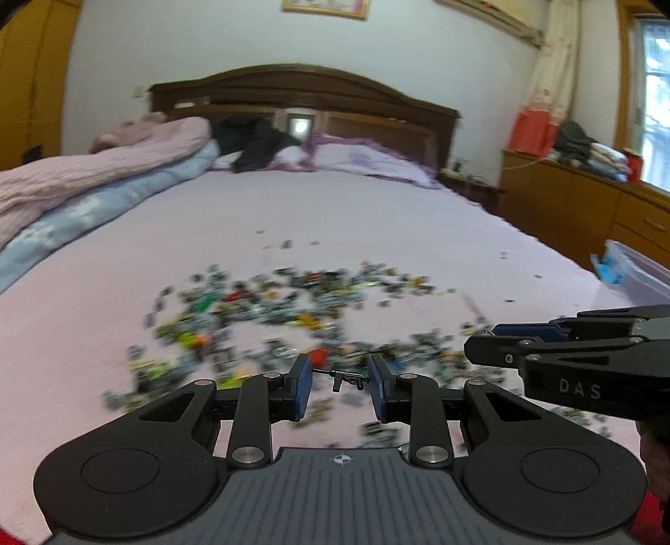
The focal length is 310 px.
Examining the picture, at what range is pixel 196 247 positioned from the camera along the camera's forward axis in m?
0.463

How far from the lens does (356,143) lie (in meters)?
1.770

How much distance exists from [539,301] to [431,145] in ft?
5.730

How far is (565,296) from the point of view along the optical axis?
19.55 inches

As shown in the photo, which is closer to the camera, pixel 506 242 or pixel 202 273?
pixel 202 273

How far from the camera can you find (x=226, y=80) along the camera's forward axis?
160.5cm

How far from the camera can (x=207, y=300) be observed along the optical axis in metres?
0.320

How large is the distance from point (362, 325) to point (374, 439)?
145 mm

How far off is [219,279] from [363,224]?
15.67 inches

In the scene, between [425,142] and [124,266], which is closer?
[124,266]

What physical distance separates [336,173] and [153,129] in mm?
1068

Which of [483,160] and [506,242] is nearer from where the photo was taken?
[506,242]

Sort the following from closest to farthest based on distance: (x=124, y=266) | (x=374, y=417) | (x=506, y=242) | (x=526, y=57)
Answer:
1. (x=374, y=417)
2. (x=124, y=266)
3. (x=506, y=242)
4. (x=526, y=57)

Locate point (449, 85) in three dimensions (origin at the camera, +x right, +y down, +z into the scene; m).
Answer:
(0.750, -1.424, 1.802)

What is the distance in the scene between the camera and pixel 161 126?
1342 mm

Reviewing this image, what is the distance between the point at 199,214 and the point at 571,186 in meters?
1.869

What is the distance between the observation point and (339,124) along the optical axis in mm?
1791

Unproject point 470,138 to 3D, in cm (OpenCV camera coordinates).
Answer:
(93.2, -108.1, 199.3)

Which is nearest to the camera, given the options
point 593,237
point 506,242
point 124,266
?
point 124,266

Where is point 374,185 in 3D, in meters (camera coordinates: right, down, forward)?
(0.129, -0.417, 1.261)

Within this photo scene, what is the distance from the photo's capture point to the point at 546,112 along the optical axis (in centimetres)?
161.9

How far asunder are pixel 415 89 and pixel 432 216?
149.6 cm

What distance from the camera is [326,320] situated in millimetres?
323
